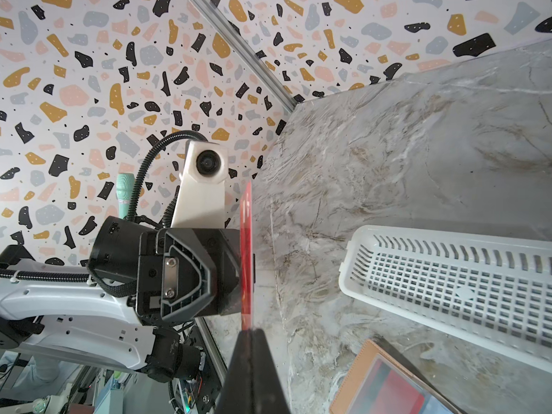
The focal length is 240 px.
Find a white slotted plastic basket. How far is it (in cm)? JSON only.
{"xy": [477, 287], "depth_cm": 27.2}
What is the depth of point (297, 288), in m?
0.465
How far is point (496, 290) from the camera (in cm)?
26.3
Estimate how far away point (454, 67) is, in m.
0.441
